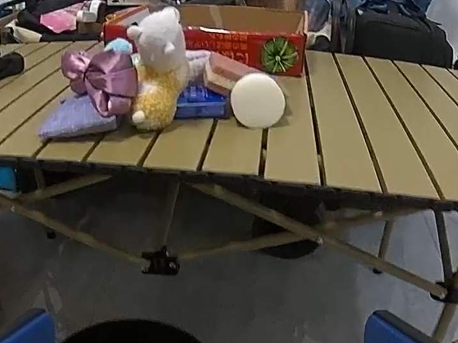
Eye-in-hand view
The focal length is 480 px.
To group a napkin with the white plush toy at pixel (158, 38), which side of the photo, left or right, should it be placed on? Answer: Left.
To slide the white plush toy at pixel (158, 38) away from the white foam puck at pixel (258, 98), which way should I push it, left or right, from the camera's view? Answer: Left.
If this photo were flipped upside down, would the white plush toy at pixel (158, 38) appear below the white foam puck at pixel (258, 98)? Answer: Yes.
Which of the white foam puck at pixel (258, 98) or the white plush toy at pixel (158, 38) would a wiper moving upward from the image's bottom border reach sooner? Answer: The white foam puck.
